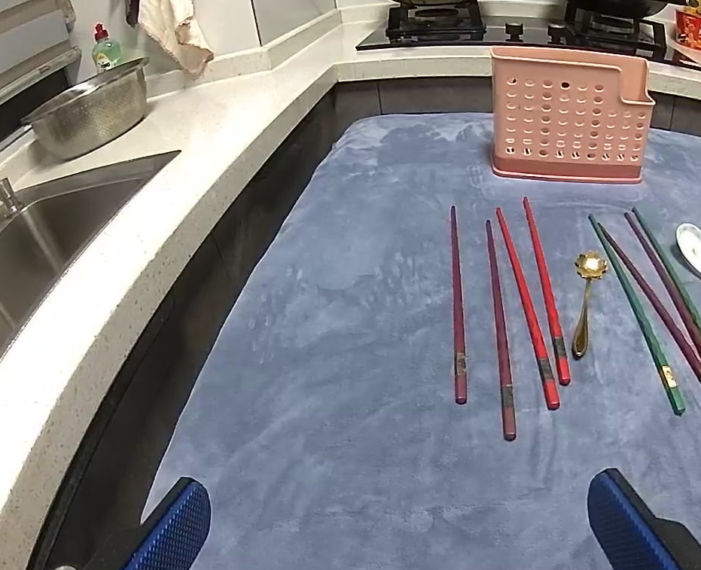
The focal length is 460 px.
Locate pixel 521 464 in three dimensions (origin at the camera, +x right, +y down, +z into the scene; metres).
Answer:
(0.106, 0.111, 0.258)

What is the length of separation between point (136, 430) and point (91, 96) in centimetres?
61.9

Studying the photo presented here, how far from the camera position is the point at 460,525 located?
0.238 metres

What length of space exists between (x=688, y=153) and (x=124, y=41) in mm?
1120

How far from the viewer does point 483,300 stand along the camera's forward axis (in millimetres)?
370

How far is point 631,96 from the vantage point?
45.4 cm

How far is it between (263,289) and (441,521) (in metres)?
0.269

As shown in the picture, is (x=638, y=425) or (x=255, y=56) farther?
(x=255, y=56)

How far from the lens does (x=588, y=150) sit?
466 millimetres

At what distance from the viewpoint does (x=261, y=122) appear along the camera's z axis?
2.012 feet

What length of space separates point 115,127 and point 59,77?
427mm

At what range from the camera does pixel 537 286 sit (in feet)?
1.218

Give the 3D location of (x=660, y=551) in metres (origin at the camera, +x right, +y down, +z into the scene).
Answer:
(0.058, 0.049, 0.062)

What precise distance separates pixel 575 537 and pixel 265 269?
1.180ft

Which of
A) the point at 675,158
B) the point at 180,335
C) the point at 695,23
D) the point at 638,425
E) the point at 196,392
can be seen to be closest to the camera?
the point at 638,425

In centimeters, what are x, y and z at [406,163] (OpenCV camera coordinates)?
(6.8, -15.5, 57.2)

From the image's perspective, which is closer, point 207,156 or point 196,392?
point 196,392

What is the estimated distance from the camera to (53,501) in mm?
261

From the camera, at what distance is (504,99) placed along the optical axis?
1.503 ft

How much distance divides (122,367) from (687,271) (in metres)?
0.516

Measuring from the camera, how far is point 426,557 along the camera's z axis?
0.227 meters

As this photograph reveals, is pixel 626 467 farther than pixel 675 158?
No

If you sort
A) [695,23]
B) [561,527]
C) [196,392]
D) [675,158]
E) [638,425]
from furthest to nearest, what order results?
1. [695,23]
2. [675,158]
3. [196,392]
4. [638,425]
5. [561,527]
